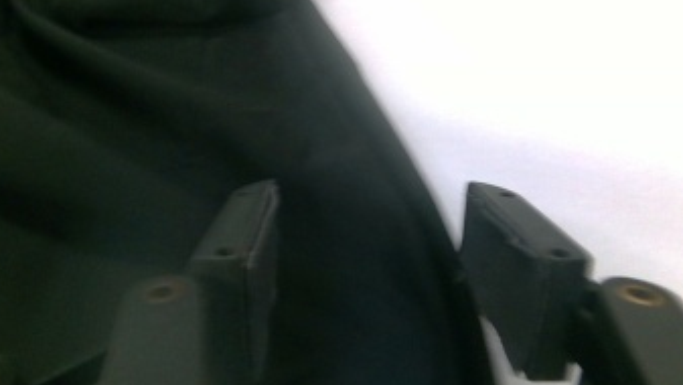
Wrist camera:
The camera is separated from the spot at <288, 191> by 16 centimeters.
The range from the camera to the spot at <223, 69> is 19 centimeters.
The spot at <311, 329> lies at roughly 13 centimeters from the camera.
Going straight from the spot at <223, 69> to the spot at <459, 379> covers 15 centimeters.
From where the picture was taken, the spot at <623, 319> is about 6 centimeters away.
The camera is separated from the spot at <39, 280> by 14 centimeters.
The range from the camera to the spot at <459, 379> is 11 centimeters.
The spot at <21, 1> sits 19 centimeters from the camera.
